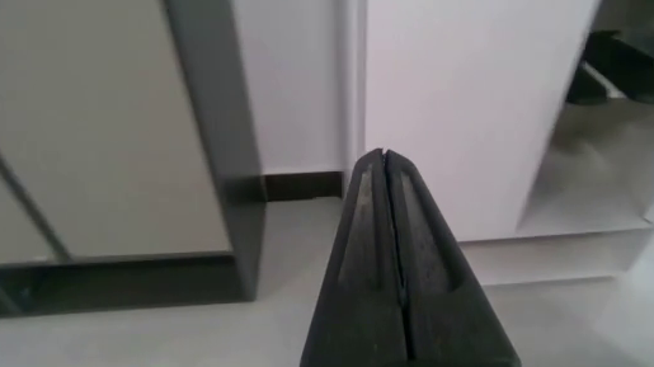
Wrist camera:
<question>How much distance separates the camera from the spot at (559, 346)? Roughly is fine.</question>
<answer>57 centimeters, roughly.</answer>
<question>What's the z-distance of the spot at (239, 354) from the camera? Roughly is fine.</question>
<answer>The spot at (239, 354) sits about 58 centimeters away.</answer>
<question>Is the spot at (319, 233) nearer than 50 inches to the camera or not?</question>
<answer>Yes.</answer>
